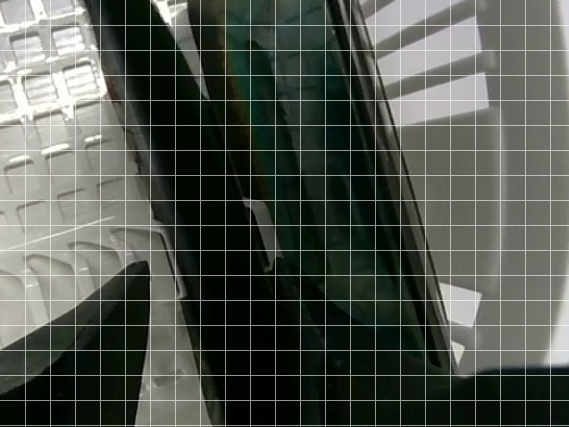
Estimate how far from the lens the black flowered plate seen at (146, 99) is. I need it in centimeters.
Around 11.2 cm.

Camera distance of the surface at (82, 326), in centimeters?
Its depth is about 9.5 cm.

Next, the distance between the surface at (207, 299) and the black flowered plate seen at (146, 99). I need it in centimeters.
Straight line: 4.3 cm.

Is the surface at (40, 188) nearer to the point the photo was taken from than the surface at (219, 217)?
no

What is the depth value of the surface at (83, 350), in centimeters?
Its depth is about 8.3 cm.

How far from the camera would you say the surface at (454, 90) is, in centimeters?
23.8 cm, roughly.

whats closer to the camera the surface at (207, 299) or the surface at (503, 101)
the surface at (207, 299)

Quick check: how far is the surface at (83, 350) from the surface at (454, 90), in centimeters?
Around 19.9 cm, point to point.

